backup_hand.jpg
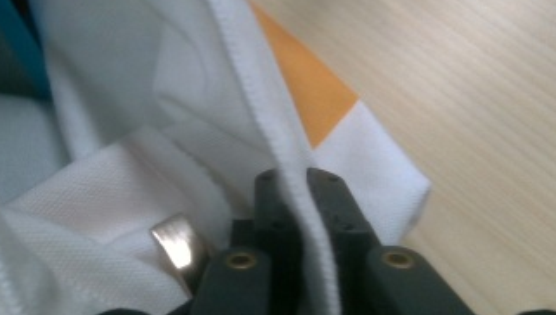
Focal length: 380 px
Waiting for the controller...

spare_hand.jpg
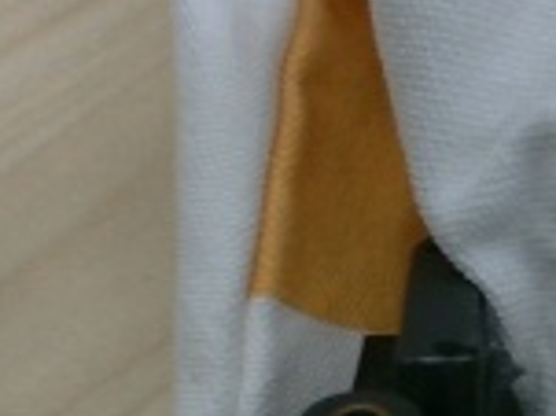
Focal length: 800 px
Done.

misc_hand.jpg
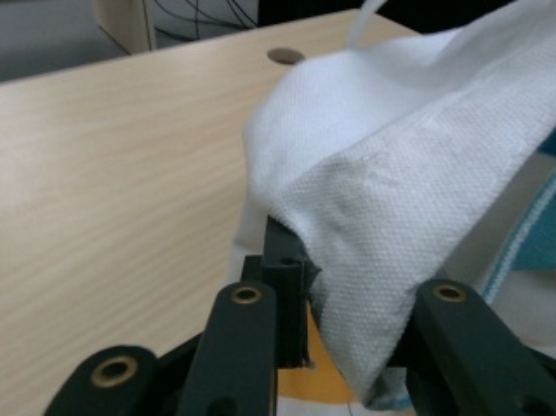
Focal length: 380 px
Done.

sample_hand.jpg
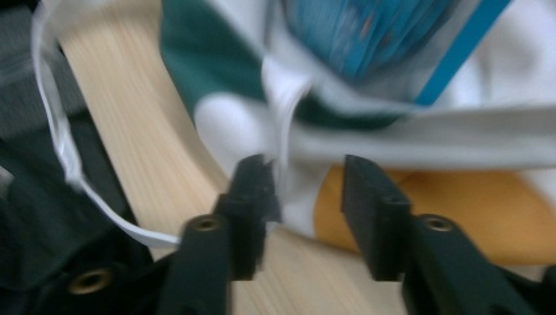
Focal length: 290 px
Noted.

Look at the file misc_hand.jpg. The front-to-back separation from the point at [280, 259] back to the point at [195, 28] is 195.2 cm.
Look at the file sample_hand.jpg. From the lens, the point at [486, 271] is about 5.3 cm away.
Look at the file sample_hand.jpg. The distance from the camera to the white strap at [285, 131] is 12.8 cm.
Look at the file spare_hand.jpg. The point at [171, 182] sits 12.7 cm from the camera.
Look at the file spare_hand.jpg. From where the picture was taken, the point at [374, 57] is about 13.1 cm away.
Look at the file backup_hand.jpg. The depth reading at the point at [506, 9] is 21.0 cm.
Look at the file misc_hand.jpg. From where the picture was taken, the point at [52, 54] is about 179.1 cm away.
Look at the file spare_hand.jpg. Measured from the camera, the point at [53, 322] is 13.2 cm away.
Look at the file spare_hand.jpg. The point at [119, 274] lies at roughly 13.2 cm from the camera.
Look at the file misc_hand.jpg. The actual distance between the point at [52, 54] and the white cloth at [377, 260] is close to 214.5 cm.
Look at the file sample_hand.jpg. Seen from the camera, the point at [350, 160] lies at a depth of 9.5 cm.
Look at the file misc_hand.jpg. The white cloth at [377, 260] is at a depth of 7.9 cm.
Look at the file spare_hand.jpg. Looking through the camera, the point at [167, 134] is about 13.6 cm away.
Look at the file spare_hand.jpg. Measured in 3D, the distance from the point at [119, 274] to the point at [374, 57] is 5.2 cm.
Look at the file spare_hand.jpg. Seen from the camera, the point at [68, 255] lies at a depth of 13.7 cm.
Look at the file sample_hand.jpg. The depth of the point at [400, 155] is 14.9 cm.
